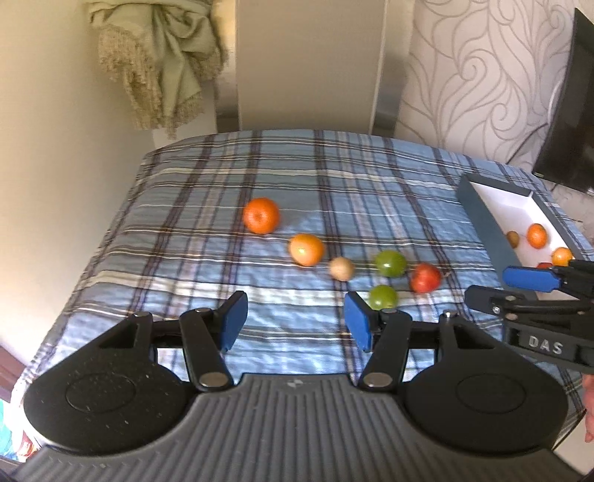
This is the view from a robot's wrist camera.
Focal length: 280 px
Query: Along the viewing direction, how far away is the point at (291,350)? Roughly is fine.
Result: 202 millimetres
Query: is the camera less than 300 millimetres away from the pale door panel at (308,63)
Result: No
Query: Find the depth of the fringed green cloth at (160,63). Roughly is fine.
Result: 337 millimetres
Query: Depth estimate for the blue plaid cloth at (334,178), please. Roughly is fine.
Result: 396 millimetres
